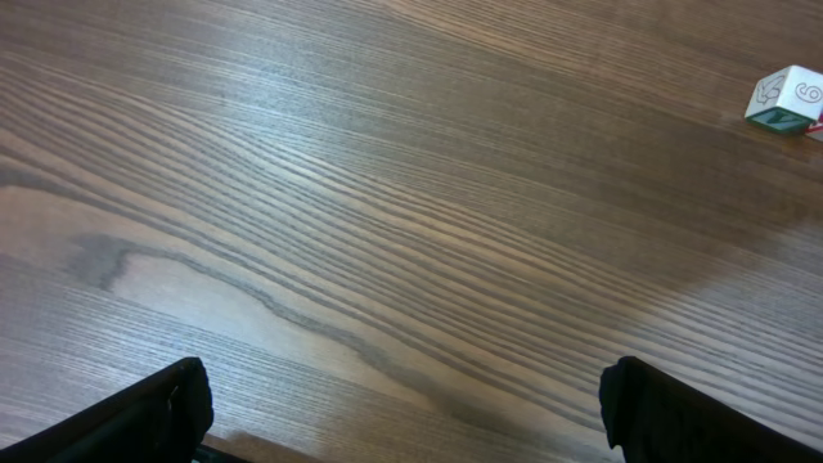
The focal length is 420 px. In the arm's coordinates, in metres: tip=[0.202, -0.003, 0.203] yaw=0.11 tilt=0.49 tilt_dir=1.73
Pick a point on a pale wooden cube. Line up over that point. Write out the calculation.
Pale wooden cube: at (785, 109)
Spot straight below the gripper: (419, 288)
Error right in the image ≈ 0.245 m
Error up in the image ≈ 0.126 m
Image right, in the arm's axes = (cos(yaw), sin(yaw)) = (cos(0.11), sin(0.11)) = (0.994, 0.110)
Image up, in the arm's axes = (-sin(yaw), cos(yaw)) = (-0.110, 0.994)
Move = error right × image right + error up × image up = 0.245 × (0.994, 0.110) + 0.126 × (-0.110, 0.994) = (0.230, 0.152) m
Target = tip + move = (0.202, -0.003) + (0.230, 0.152) = (0.432, 0.149) m
Distance to move = √(0.230² + 0.152²) = 0.276 m
Lined up before moving (within 0.02 m)? 0.276 ≥ 0.02, so no
